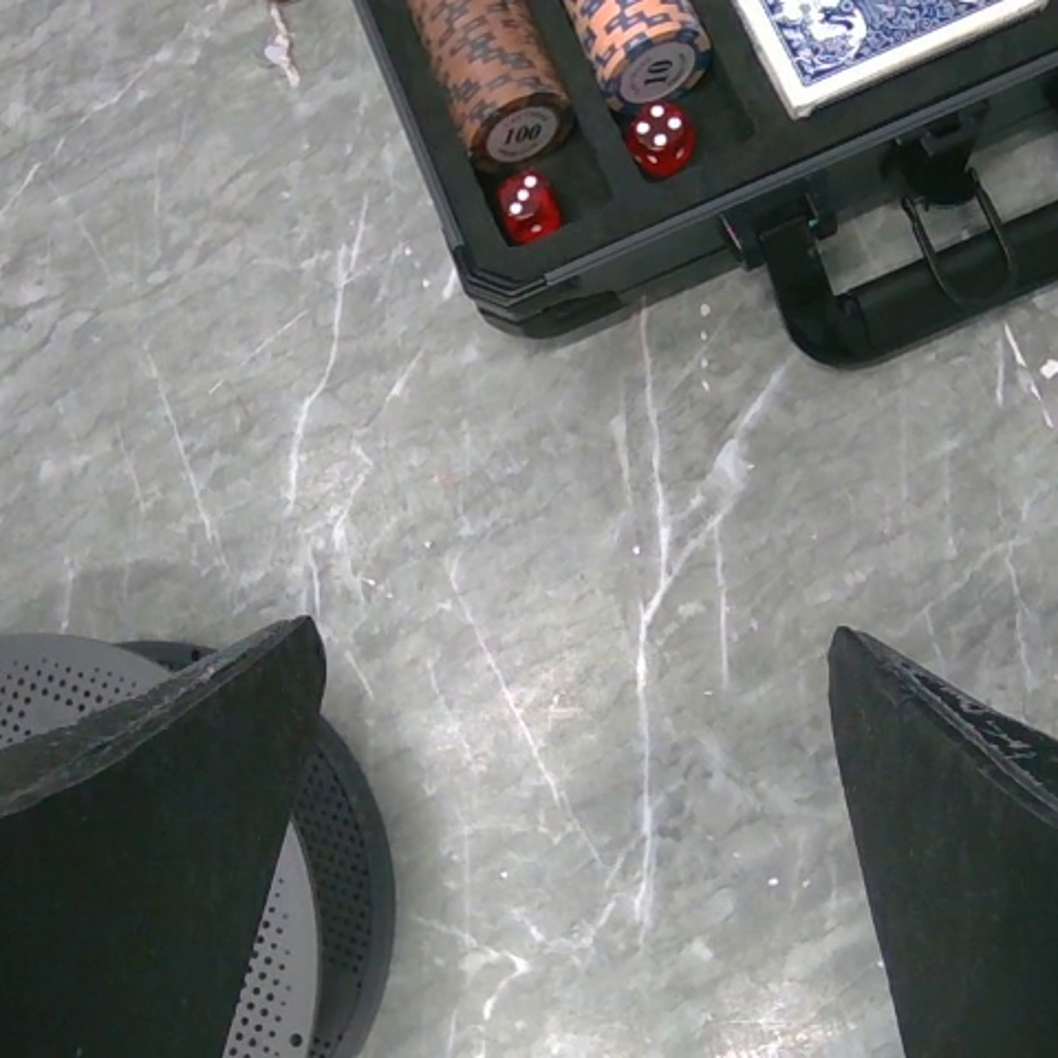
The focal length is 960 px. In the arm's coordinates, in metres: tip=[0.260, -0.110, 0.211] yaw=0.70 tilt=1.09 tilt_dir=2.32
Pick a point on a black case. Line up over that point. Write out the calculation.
Black case: pixel (785, 175)
Going straight down, the gripper lands at: (647, 693)
Error right in the picture ≈ 0.050 m
Error up in the picture ≈ 0.166 m
Picture right, in the arm's axes = (cos(yaw), sin(yaw)) = (cos(0.70), sin(0.70)) = (0.765, 0.644)
Picture up, in the arm's axes = (-sin(yaw), cos(yaw)) = (-0.644, 0.765)
Move = error right × picture right + error up × picture up = 0.050 × (0.765, 0.644) + 0.166 × (-0.644, 0.765) = (-0.069, 0.159) m
New position = tip + move = (0.260, -0.110) + (-0.069, 0.159) = (0.191, 0.049) m
Length of the move = √((-0.069)² + 0.159²) = 0.173 m
Already lined up (within 0.02 m)? 0.173 ≥ 0.02, so no
